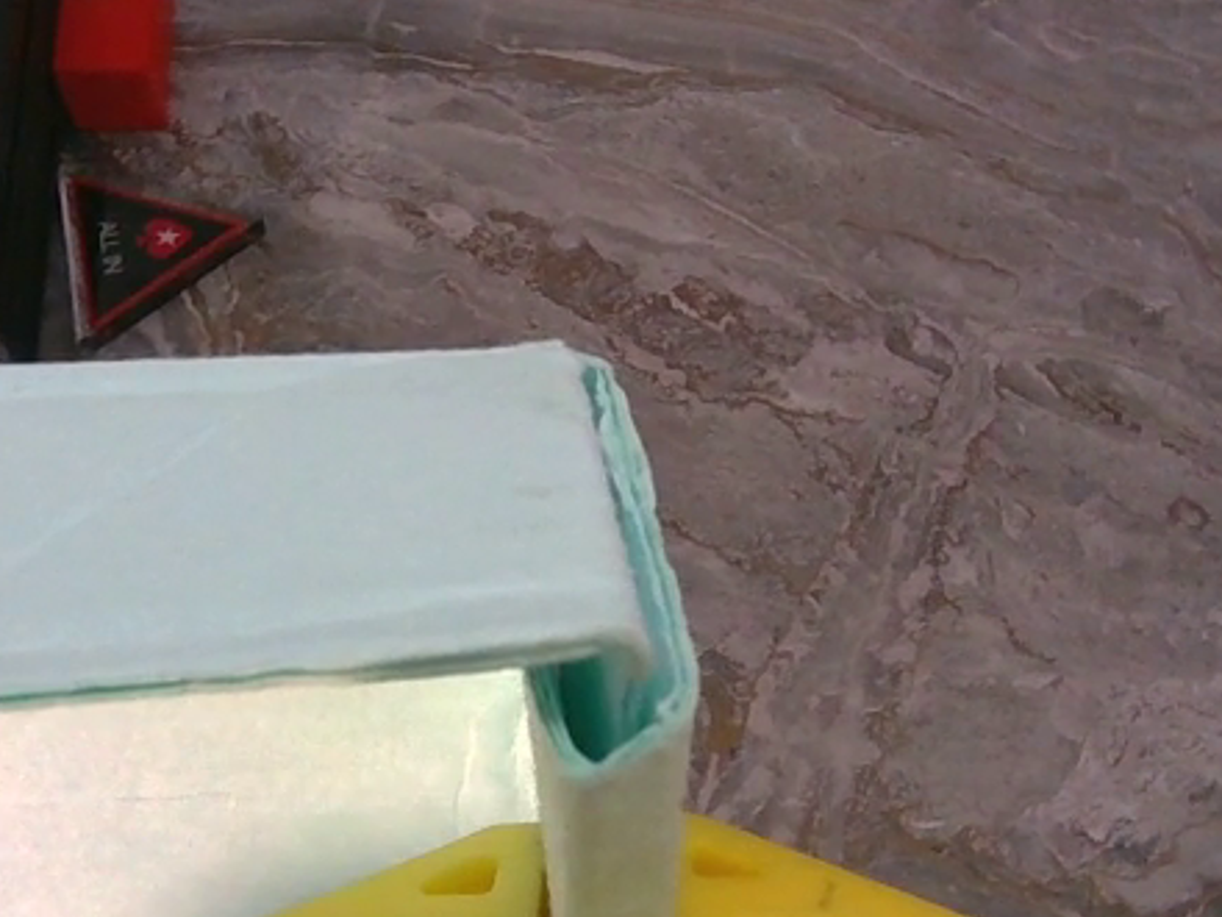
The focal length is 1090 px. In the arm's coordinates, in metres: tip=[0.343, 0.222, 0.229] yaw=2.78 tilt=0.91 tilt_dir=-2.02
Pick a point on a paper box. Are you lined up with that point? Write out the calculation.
Paper box: pixel (606, 821)
Where the gripper would land if lowered straight down: (596, 870)
Error right in the image: about -0.004 m
Error up in the image: about -0.001 m
Image right, in the arm's axes = (cos(yaw), sin(yaw)) = (cos(2.78), sin(2.78)) = (-0.935, 0.354)
Image up, in the arm's axes = (-sin(yaw), cos(yaw)) = (-0.354, -0.935)
Move = error right * image right + error up * image up = -0.004 * (-0.935, 0.354) + (-0.001) * (-0.354, -0.935) = (0.004, 0.000) m
New position = tip + move = (0.343, 0.222) + (0.004, 0.000) = (0.347, 0.222) m
Distance to move = sqrt(0.004^2 + 0.000^2) = 0.004 m
Lined up (within 0.02 m)? 0.004 < 0.02, so yes
